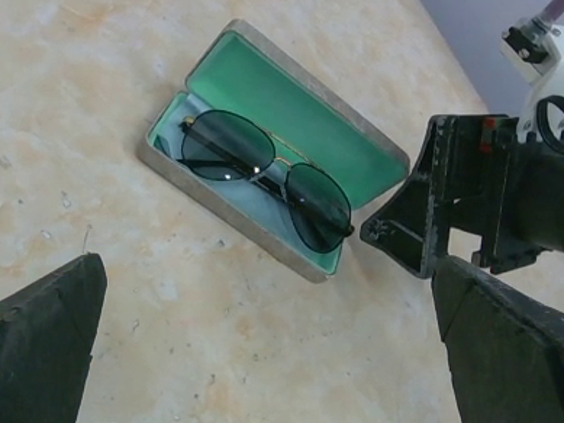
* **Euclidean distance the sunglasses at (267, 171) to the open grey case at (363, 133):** 73 millimeters
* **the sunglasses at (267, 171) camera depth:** 404 millimeters
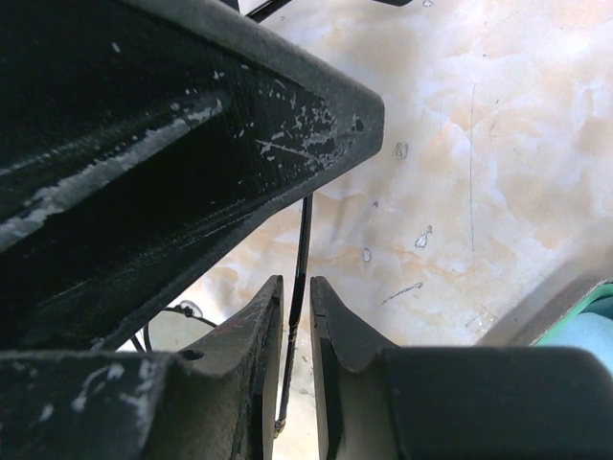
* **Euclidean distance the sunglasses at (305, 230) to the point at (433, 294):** 62 millimeters
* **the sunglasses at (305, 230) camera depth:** 172 millimeters
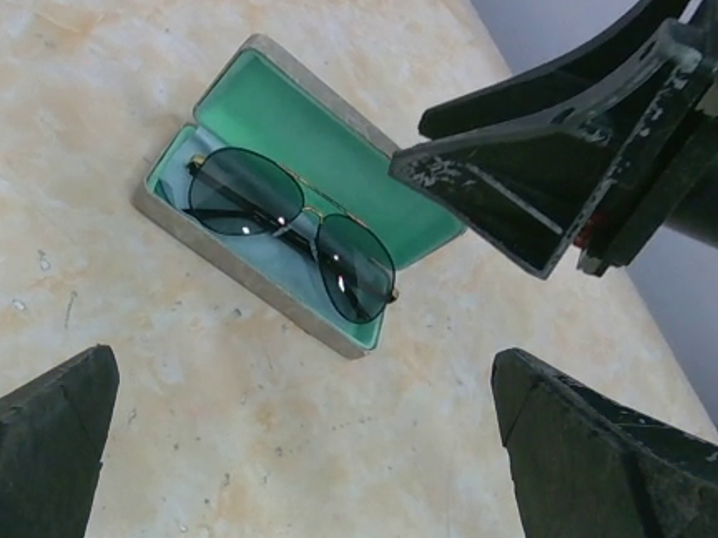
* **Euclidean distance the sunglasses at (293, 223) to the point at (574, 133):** 186 millimeters
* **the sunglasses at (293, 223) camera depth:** 377 millimeters
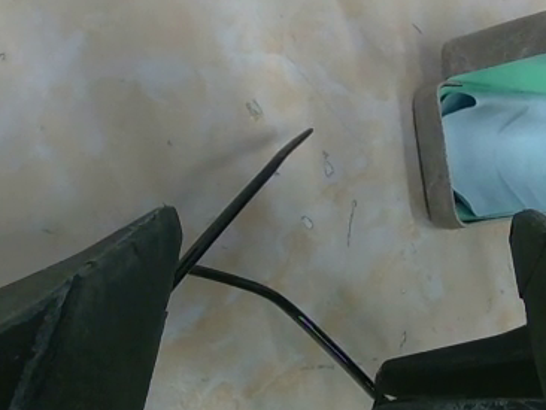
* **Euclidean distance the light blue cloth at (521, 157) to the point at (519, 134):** 13 millimeters
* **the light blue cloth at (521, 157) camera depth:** 296 millimeters
